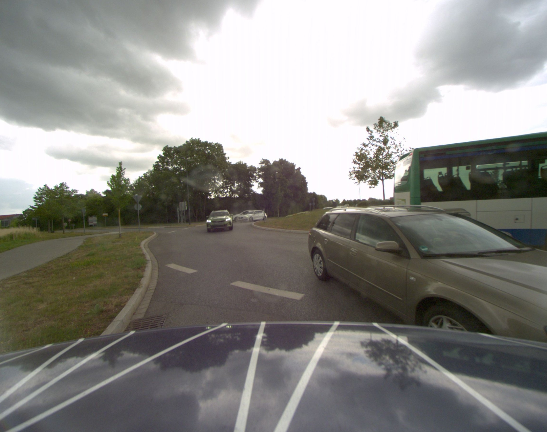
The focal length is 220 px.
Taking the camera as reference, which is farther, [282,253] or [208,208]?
[208,208]

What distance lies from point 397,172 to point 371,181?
13.7 m

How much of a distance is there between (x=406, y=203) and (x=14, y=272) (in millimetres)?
11991

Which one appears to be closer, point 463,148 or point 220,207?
point 463,148

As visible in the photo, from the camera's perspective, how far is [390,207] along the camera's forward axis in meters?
6.38

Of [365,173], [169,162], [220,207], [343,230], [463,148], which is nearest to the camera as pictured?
[343,230]

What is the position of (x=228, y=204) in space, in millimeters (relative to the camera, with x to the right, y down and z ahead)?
(-9446, -2394, 44388)

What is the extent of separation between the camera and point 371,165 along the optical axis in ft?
66.2

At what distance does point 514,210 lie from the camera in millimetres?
5518

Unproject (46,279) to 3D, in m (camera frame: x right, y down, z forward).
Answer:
(-6.06, 1.70, 5.52)

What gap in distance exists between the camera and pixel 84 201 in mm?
62798

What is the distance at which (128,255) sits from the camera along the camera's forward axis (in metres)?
8.24

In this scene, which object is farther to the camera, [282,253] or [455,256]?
[282,253]

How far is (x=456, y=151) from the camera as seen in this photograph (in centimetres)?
583

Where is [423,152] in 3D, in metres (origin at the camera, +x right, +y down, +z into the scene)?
(4.04, -1.70, 6.05)

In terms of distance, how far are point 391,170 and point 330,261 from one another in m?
4.11

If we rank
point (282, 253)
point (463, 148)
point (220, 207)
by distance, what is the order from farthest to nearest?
point (220, 207) > point (282, 253) > point (463, 148)

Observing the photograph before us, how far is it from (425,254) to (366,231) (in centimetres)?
88

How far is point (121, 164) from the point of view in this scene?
48.3 ft

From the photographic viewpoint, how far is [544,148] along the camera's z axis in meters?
5.27

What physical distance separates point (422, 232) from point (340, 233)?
4.71ft

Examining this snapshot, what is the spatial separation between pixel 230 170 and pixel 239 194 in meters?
6.22

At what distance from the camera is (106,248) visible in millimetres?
10486
